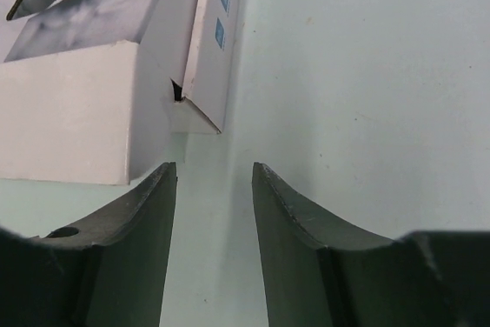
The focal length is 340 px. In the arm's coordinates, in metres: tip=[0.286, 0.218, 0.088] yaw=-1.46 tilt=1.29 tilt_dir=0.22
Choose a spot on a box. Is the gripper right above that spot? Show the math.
Box: at (69, 24)
Where the gripper would land: (261, 202)
Gap right in the picture: about -0.069 m
Gap up in the picture: about 0.078 m
Picture right, in the arm's axes = (cos(yaw), sin(yaw)) = (cos(-1.46), sin(-1.46)) = (0.111, -0.994)
Picture up, in the arm's axes = (-sin(yaw), cos(yaw)) = (0.994, 0.111)
Move = gap right * picture right + gap up * picture up = -0.069 * (0.111, -0.994) + 0.078 * (0.994, 0.111) = (0.070, 0.077) m
New position = tip + move = (0.286, 0.218) + (0.070, 0.077) = (0.356, 0.295) m
Distance to move = sqrt(0.070^2 + 0.077^2) = 0.104 m
Lined up (within 0.02 m)? 0.104 >= 0.02, so no
